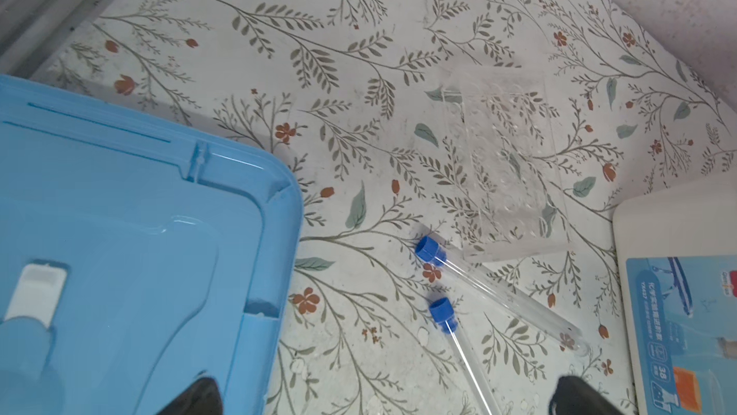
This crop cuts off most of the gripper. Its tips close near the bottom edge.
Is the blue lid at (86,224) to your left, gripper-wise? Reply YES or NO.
YES
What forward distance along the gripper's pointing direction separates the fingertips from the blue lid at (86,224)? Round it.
11 cm
